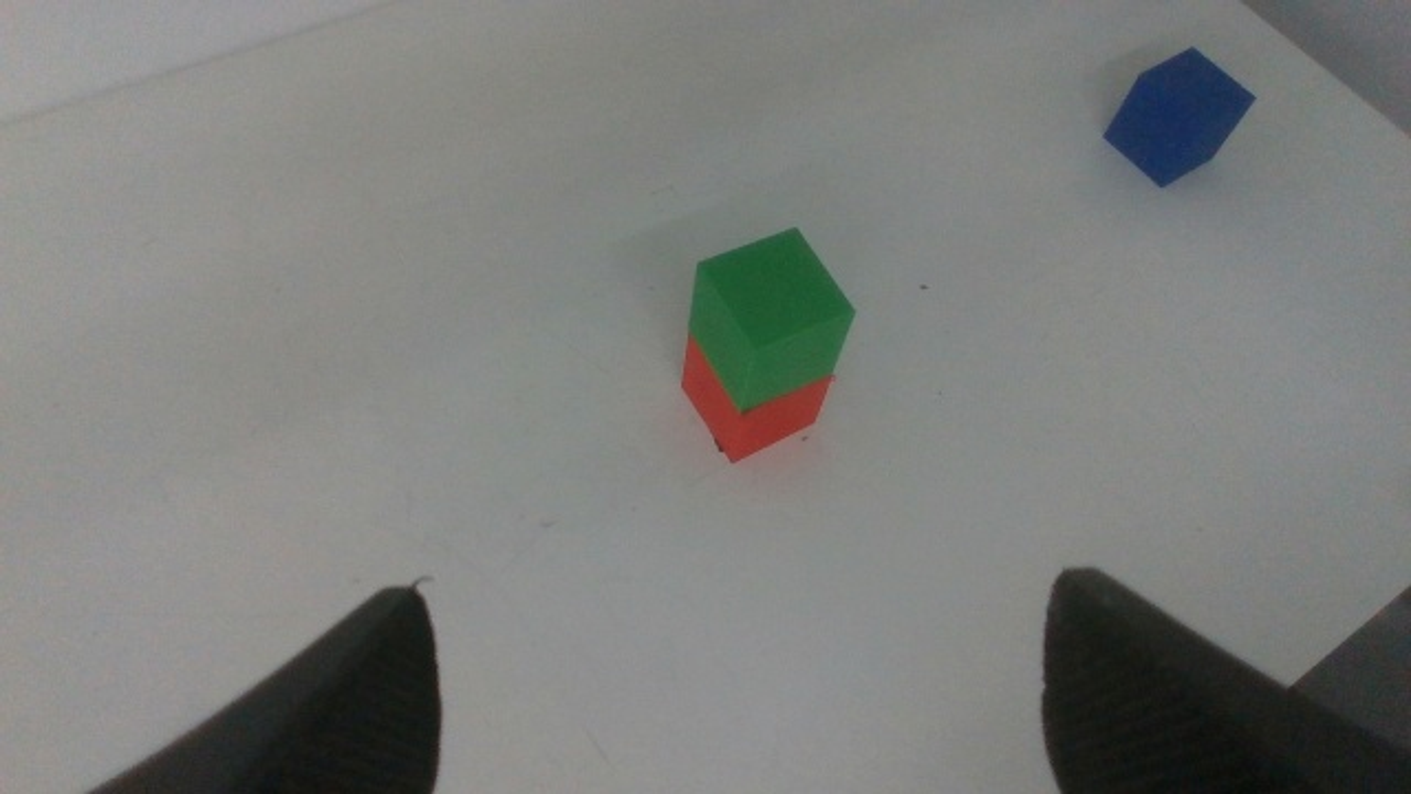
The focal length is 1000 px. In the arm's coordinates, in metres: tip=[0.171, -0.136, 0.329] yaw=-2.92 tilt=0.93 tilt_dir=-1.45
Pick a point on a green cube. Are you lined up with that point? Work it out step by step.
Green cube: at (772, 309)
Where the gripper would land if lowered straight down: below the picture
Gap right in the picture ≈ 0.049 m
Gap up in the picture ≈ 0.204 m
Picture right, in the arm's axes = (cos(yaw), sin(yaw)) = (cos(-2.92), sin(-2.92)) = (-0.976, -0.220)
Picture up, in the arm's axes = (-sin(yaw), cos(yaw)) = (0.220, -0.976)
Move = gap right × picture right + gap up × picture up = 0.049 × (-0.976, -0.220) + 0.204 × (0.220, -0.976) = (-0.003, -0.210) m
Goal = tip + move = (0.171, -0.136) + (-0.003, -0.210) = (0.168, -0.346) m
Distance to move = √((-0.003)² + (-0.210)²) = 0.210 m
Lined up (within 0.02 m)? 0.210 ≥ 0.02, so no
